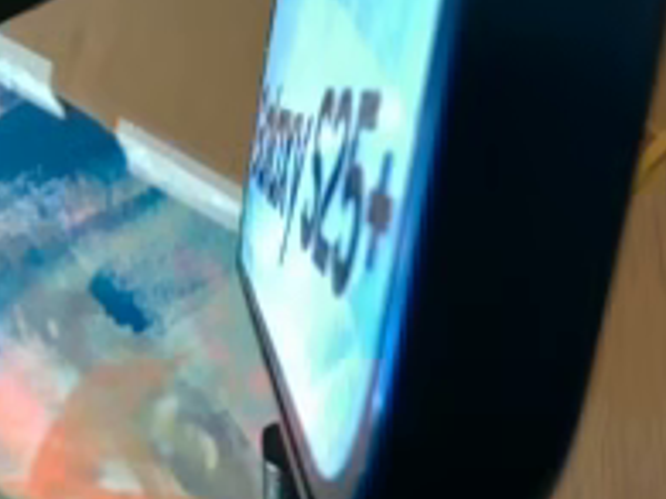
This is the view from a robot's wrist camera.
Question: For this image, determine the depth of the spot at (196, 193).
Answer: 84.0 centimetres

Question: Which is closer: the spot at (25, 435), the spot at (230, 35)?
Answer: the spot at (230, 35)

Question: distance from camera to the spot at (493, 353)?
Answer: 3.8 centimetres

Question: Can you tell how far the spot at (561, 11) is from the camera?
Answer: 3.6 centimetres

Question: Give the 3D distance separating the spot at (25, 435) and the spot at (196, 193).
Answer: 33.2 centimetres

